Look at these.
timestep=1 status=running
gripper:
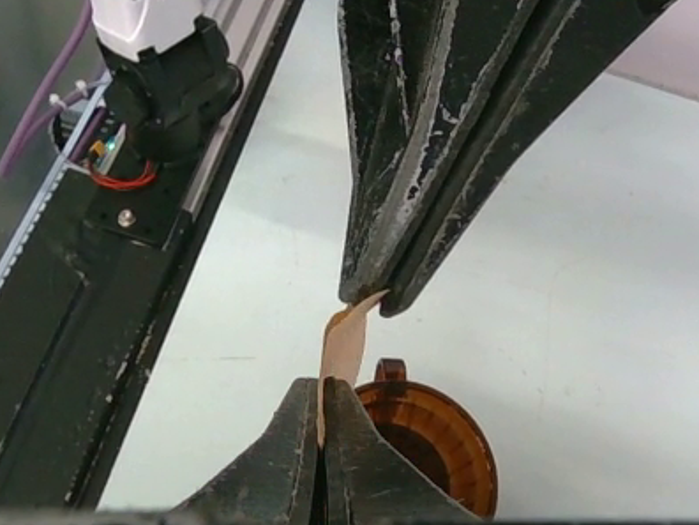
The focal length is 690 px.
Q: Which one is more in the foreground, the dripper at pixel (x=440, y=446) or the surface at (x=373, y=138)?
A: surface at (x=373, y=138)
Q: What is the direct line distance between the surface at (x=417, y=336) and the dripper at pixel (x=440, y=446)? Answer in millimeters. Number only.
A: 192
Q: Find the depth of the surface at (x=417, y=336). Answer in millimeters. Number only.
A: 573
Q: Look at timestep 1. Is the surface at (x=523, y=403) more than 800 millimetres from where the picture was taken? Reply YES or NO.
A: NO
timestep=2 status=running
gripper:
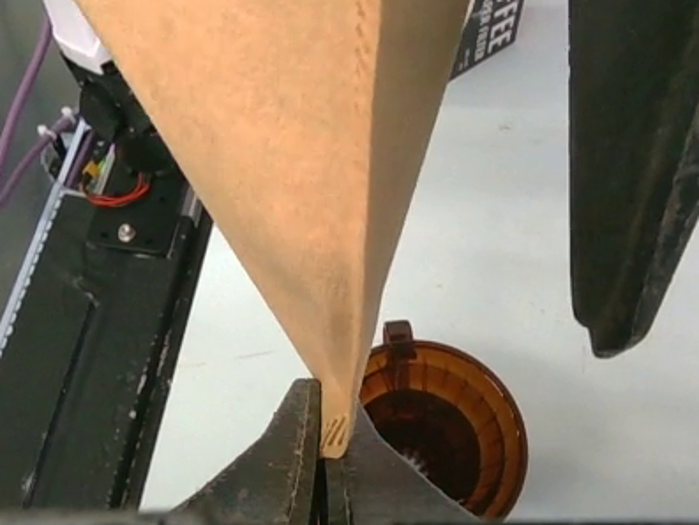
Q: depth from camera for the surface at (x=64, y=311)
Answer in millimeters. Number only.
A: 542
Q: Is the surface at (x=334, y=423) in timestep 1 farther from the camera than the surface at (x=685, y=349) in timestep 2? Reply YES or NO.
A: NO
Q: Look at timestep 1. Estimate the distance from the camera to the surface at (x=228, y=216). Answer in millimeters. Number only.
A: 603
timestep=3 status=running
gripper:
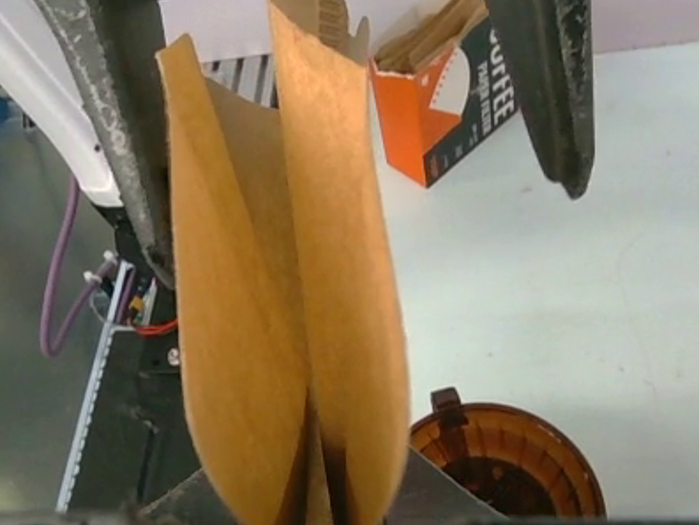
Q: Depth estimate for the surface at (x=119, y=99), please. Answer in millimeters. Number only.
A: 113
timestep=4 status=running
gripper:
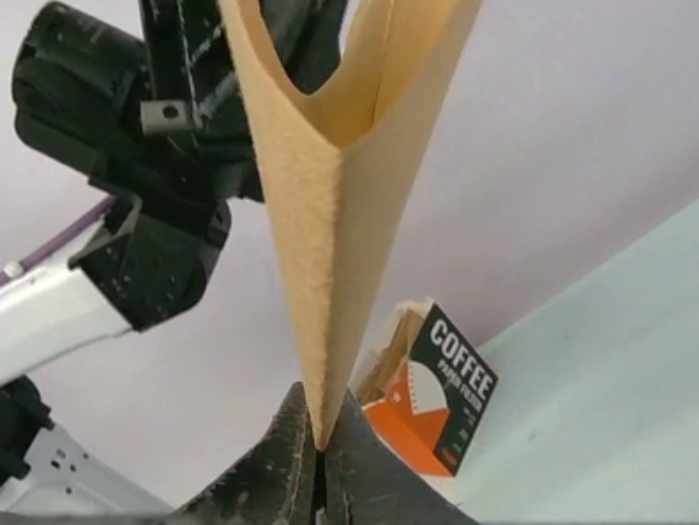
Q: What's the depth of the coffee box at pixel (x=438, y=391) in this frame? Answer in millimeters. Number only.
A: 700
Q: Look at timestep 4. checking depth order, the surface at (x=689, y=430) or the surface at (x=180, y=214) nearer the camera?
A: surface at (x=180, y=214)
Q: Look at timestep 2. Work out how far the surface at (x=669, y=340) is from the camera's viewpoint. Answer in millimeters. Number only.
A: 532
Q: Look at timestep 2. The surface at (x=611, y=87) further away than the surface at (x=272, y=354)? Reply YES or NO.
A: NO
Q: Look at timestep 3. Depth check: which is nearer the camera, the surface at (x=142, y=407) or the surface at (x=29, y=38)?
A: surface at (x=29, y=38)
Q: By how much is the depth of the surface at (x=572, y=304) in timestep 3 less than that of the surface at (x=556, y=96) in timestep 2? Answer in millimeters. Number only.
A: 89
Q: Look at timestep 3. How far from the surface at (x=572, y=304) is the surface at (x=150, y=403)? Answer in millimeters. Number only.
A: 355
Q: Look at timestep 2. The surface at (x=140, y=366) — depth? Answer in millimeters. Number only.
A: 521
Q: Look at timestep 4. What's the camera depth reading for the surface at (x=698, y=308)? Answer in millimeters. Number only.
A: 677
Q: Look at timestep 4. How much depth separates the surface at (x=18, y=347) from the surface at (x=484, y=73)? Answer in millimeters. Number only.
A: 335
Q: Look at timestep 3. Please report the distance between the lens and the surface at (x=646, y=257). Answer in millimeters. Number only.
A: 571
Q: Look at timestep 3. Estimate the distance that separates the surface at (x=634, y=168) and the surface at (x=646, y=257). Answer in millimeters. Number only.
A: 97
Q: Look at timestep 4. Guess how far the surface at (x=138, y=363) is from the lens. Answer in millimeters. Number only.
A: 842
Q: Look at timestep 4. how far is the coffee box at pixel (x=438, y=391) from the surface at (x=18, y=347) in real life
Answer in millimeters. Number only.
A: 416
